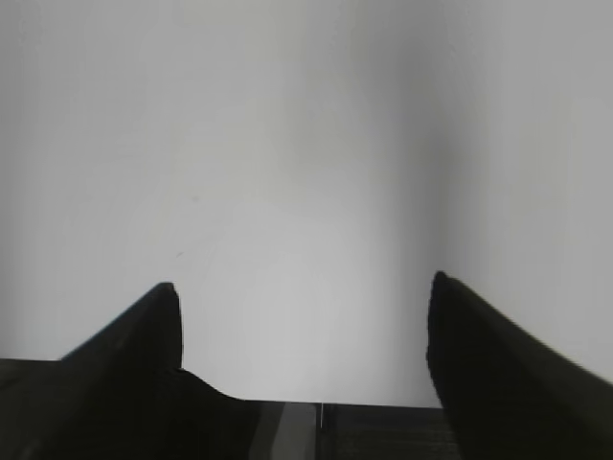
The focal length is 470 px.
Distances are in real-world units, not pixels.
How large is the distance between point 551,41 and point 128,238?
1.163ft

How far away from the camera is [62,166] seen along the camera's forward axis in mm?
377

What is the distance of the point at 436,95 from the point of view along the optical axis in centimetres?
35.6

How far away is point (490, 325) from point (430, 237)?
27.4cm

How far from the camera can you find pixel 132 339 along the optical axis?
92 millimetres

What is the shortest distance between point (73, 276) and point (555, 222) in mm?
375

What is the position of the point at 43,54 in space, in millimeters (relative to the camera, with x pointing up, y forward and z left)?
(126, 377, 211)

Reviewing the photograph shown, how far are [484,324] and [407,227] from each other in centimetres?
27.0

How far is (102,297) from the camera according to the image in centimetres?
37.7

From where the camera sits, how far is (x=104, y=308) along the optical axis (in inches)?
14.84

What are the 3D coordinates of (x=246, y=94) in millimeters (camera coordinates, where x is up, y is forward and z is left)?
(92, 367, 48)

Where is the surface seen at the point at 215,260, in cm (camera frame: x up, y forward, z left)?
(-3.7, 37.1, 7.4)

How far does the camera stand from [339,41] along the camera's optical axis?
1.183 feet

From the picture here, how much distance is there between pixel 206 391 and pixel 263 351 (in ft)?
0.184

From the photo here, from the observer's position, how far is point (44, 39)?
1.235ft

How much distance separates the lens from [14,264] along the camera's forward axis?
38.1 centimetres

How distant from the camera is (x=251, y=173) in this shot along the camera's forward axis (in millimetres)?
368

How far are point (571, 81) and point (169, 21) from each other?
30.8cm
